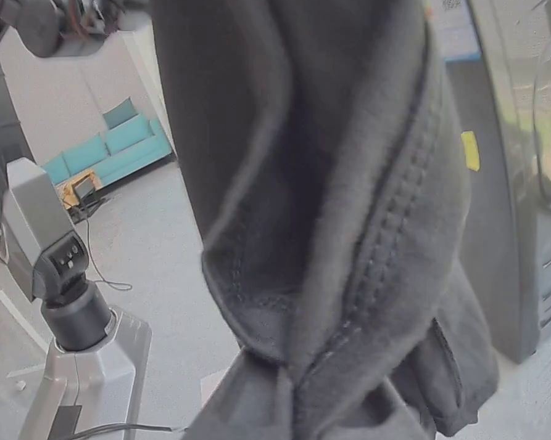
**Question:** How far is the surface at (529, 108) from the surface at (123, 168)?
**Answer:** The distance from the surface at (529, 108) to the surface at (123, 168) is 4.49 metres.

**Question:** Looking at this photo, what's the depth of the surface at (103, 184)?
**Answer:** The z-distance from the camera to the surface at (103, 184) is 4.02 metres.

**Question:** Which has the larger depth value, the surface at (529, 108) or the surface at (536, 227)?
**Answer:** Comparing how far the surface at (529, 108) and the surface at (536, 227) are from the camera, the farther is the surface at (536, 227).

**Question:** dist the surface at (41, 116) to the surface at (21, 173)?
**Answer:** The surface at (41, 116) and the surface at (21, 173) sit about 5.34 metres from each other.

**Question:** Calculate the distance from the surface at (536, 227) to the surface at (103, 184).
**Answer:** The distance separating the surface at (536, 227) and the surface at (103, 184) is roughly 4.53 metres.

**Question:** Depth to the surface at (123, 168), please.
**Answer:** In camera coordinates, the surface at (123, 168) has a depth of 4.08 metres.

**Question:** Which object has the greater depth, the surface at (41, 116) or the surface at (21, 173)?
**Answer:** In this photo, of the surface at (41, 116) and the surface at (21, 173), the more distant one is the surface at (41, 116).

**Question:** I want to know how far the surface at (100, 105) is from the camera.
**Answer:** Along the camera's viewing axis, the surface at (100, 105) is 4.28 metres out.

